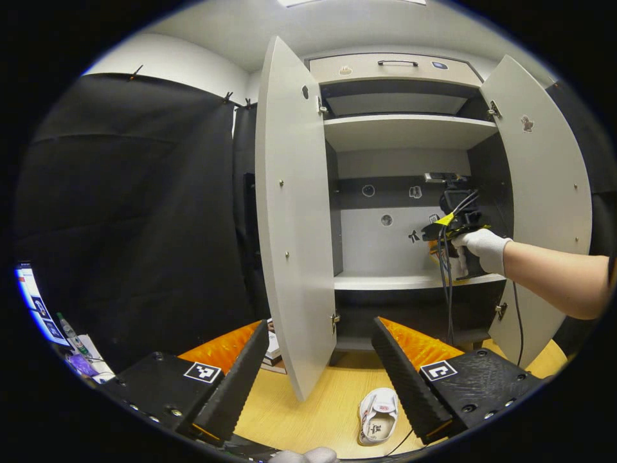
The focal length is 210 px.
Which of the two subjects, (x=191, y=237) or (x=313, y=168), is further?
(x=191, y=237)

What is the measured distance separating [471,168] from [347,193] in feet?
1.50

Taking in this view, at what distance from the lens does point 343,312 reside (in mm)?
622

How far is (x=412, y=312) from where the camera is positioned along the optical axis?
0.55 meters

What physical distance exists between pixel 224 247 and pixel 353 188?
717 millimetres

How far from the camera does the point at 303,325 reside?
285 millimetres

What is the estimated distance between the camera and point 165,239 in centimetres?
72.8

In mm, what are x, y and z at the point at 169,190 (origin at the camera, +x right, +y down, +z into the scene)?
(-618, -207, 740)

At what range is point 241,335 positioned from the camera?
120 millimetres

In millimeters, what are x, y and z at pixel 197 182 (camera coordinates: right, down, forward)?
(-539, -264, 866)

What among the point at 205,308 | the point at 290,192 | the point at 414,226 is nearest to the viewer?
the point at 290,192

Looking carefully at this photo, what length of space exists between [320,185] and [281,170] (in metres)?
0.16

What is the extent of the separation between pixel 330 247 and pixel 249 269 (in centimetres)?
77.8

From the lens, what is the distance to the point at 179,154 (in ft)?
2.50

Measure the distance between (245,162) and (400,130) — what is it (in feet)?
2.92

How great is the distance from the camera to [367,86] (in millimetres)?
414

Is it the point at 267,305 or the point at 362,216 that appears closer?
the point at 362,216

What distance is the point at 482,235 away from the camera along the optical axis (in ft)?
0.81

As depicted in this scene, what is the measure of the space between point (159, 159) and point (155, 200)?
20.8cm

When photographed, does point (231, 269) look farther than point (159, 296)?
Yes

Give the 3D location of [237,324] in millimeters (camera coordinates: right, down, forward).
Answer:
(-405, 580, 988)

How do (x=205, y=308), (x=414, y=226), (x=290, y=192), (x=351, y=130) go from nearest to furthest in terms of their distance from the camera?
(x=290, y=192) < (x=351, y=130) < (x=414, y=226) < (x=205, y=308)

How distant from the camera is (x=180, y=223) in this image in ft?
2.60
